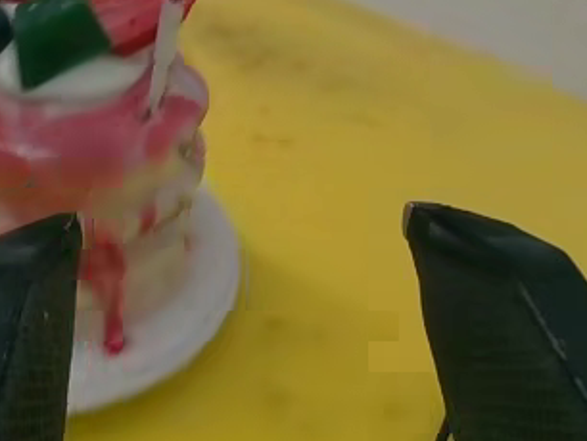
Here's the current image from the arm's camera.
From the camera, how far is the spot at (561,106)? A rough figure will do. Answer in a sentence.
In camera coordinates, the spot at (561,106) has a depth of 396 millimeters.
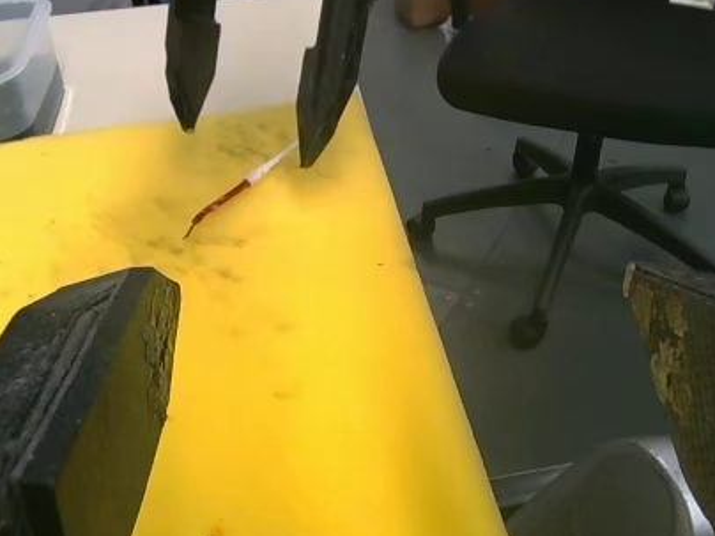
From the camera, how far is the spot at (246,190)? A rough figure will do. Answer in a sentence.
In camera coordinates, the spot at (246,190) has a depth of 334 millimeters.
